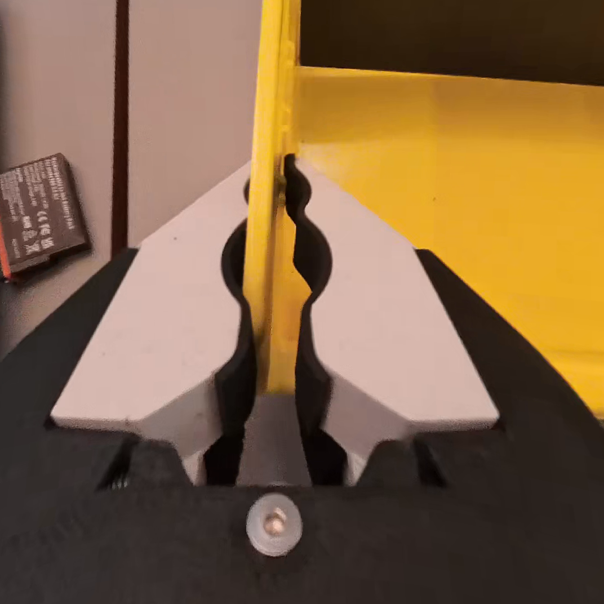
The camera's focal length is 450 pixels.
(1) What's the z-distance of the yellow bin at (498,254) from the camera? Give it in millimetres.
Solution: 204 millimetres
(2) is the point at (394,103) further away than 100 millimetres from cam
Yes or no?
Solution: Yes
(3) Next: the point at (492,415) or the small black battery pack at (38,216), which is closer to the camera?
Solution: The point at (492,415)
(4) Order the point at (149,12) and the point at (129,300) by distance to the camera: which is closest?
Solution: The point at (129,300)
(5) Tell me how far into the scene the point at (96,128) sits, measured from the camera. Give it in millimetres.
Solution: 216 millimetres
